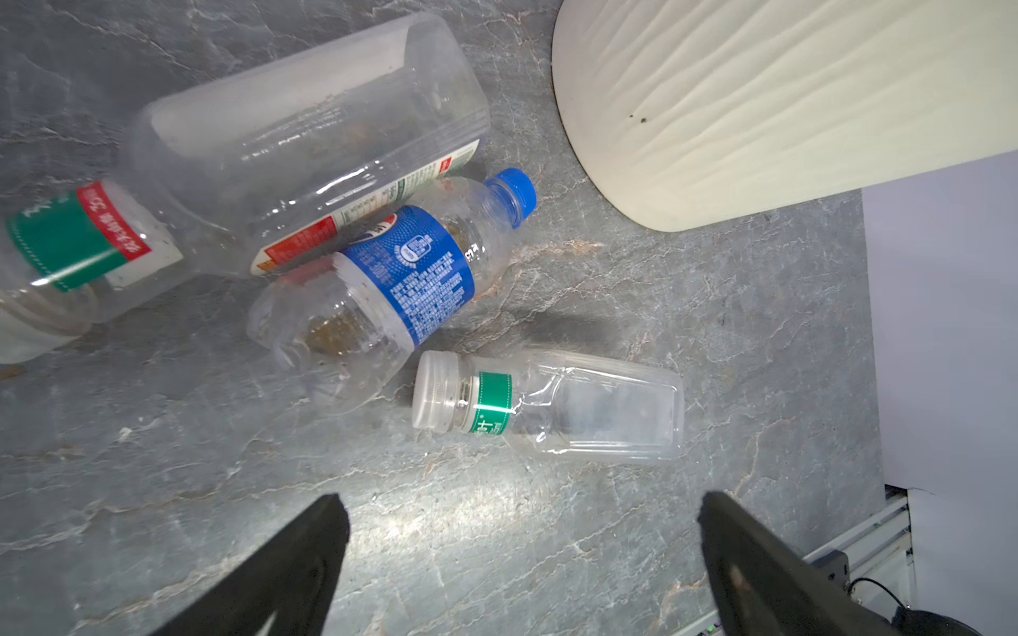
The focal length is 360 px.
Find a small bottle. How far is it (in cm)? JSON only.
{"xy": [550, 407], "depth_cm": 20.0}
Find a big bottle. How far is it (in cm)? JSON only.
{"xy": [308, 127], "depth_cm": 14.3}
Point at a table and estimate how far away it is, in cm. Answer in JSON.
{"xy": [496, 550], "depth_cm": 23.1}
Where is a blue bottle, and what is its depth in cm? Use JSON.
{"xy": [397, 275], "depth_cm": 15.7}
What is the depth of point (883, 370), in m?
0.517
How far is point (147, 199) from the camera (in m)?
0.124
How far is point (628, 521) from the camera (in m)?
0.283
